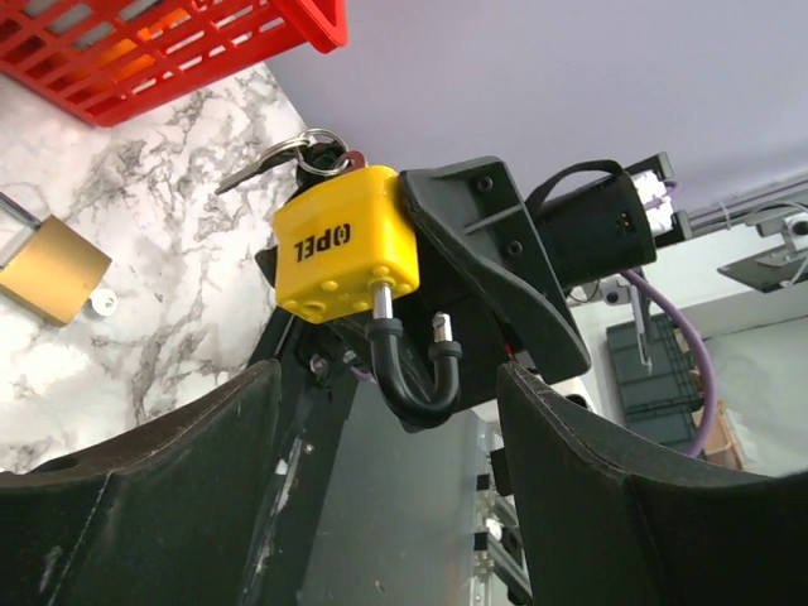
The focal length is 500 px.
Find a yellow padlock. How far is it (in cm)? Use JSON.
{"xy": [346, 234], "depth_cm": 14.4}
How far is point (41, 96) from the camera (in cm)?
38.0
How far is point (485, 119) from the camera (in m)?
0.745
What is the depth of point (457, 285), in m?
0.227
